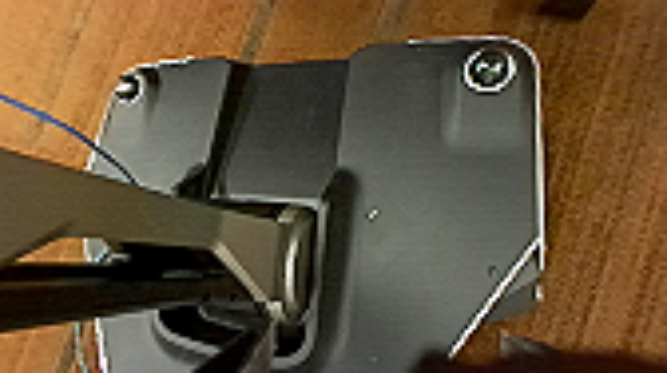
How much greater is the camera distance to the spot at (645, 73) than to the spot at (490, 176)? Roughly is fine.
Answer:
About 222 millimeters.
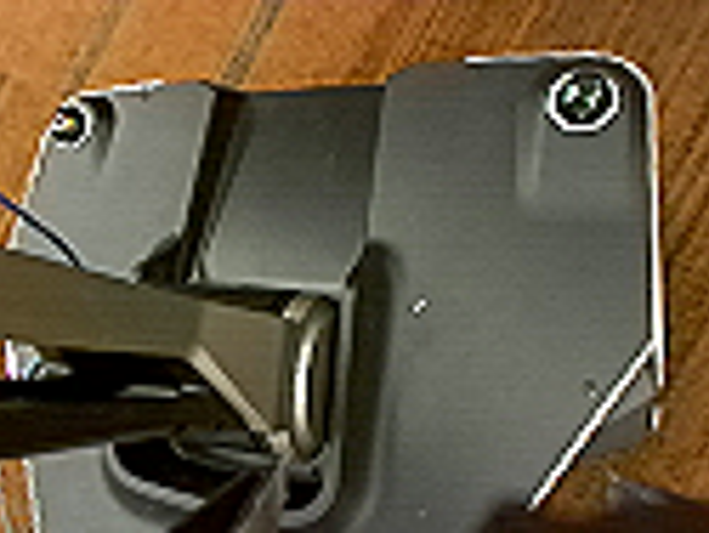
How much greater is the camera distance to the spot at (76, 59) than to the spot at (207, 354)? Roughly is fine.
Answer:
About 664 millimeters.
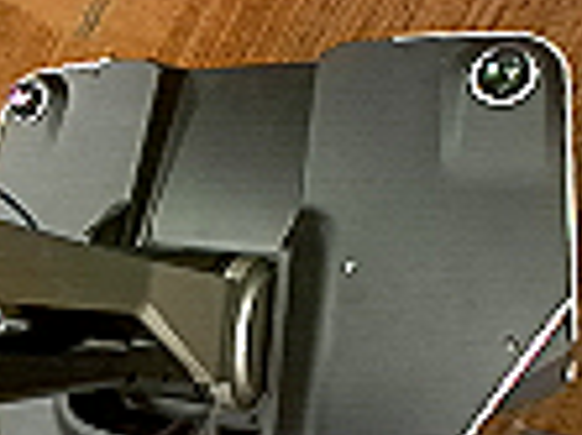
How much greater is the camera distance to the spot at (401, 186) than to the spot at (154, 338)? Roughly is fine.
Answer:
About 76 millimeters.
